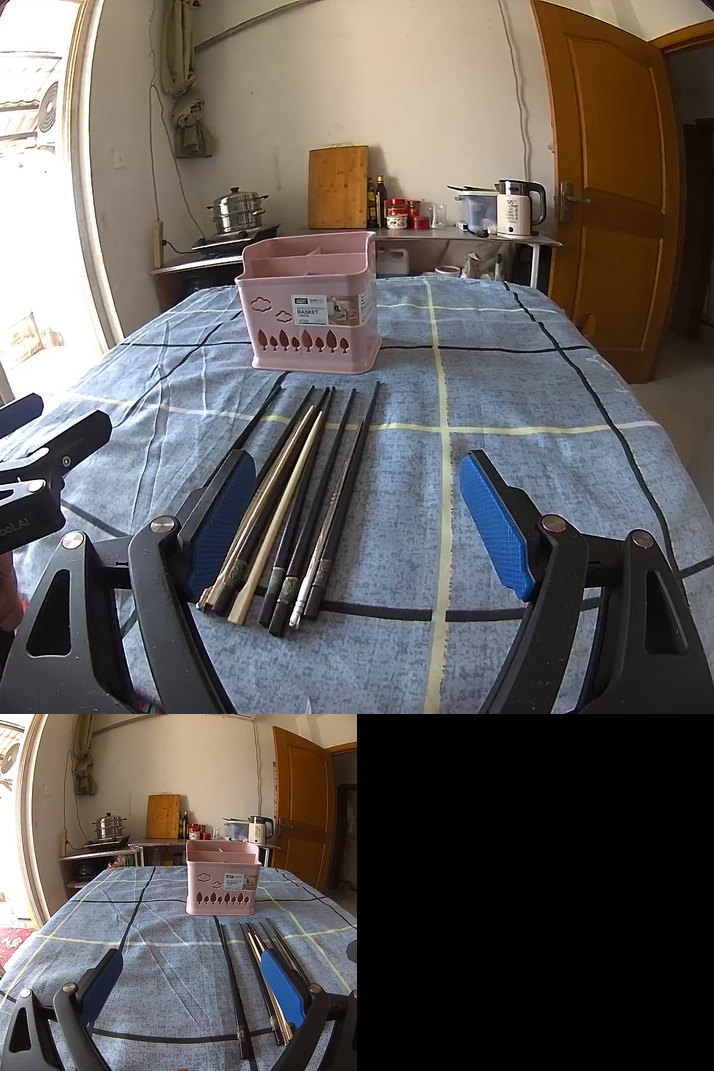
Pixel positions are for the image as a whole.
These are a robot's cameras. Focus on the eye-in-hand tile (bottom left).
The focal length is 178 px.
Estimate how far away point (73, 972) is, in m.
0.19
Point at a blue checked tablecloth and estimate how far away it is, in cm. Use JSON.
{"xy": [77, 920], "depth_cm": 31.7}
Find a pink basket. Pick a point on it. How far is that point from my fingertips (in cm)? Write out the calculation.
Where the fingertips would meet: pixel (190, 946), depth ~ 13.1 cm
Pink basket: pixel (222, 882), depth ~ 33.3 cm
Forward = object depth - fingertip depth = 33.3 - 13.1 = 20.2 cm
Right of the fingertips ~ 6.1 cm
Down from the fingertips ~ -7.0 cm
Distance = sqrt(forward**2 + right**2 + down**2) = sqrt(20.2**2 + 6.1**2 + (-7.0)**2) = 22.2 cm
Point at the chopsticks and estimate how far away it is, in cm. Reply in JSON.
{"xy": [254, 961], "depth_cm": 23.2}
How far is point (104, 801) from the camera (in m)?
1.43
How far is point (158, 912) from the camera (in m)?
0.36
